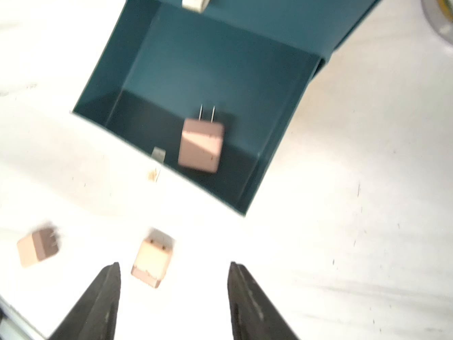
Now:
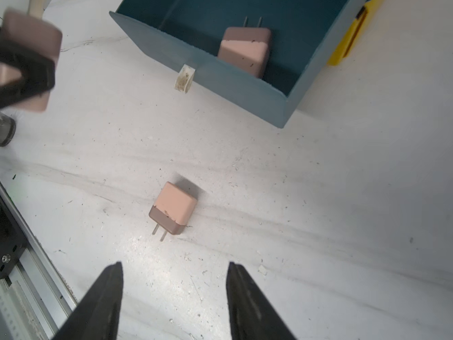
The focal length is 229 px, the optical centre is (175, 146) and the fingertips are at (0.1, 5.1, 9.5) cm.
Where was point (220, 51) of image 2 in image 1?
[182, 144]
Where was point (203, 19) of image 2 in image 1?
[158, 94]
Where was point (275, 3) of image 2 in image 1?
[222, 86]
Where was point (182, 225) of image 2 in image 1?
[161, 279]
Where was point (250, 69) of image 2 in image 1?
[209, 163]
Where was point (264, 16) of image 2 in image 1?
[217, 102]
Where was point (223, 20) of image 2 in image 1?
[179, 100]
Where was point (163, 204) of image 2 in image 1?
[143, 264]
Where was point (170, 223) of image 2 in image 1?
[151, 280]
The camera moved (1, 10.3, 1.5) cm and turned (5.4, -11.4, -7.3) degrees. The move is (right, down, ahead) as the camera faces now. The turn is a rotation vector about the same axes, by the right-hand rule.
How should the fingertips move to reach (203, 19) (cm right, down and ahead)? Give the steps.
In image 1: (158, 94)
Lens distortion: small
With the camera's turn undone = (158, 94) rotated by (-5.4, 11.4, 7.3) degrees = (209, 117)
Disparity in y = 117 - 19 = 98 px
Pixels from centre = 117 - 146 = -29 px
Depth = (focal length × move down - pixels from centre × move ahead) / disparity = (229 × 10.3 - (-29) × 1.5) / 98 = (2358.7 - (-43.5)) / 98 = 2402.2 / 98 = 24.5 cm
Right of the camera ≈ 3.0 cm
Down from the camera ≈ -12.7 cm
Offset = (right, down, depth) - fingertips = (3.0, -12.7, 24.5) - (0.1, 5.1, 9.5) = (2.9, -17.8, 15.0) cm
Is that point where the fingertips would close? no
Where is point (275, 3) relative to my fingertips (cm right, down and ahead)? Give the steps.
In image 1: (222, 86)
Lens distortion: small
With the camera's turn undone = (222, 86) rotated by (-5.4, 11.4, 7.3) degrees = (277, 115)
Disparity in y = 115 - 3 = 112 px
Pixels from centre = 115 - 146 = -31 px
Depth = (focal length × move down - pixels from centre × move ahead) / disparity = (229 × 10.3 - (-31) × 1.5) / 112 = (2358.7 - (-46.5)) / 112 = 2405.2 / 112 = 21.5 cm
Right of the camera ≈ 9.5 cm
Down from the camera ≈ -12.6 cm
Offset = (right, down, depth) - fingertips = (9.5, -12.6, 21.5) - (0.1, 5.1, 9.5) = (9.4, -17.7, 12.0) cm
Is that point where the fingertips would close? no
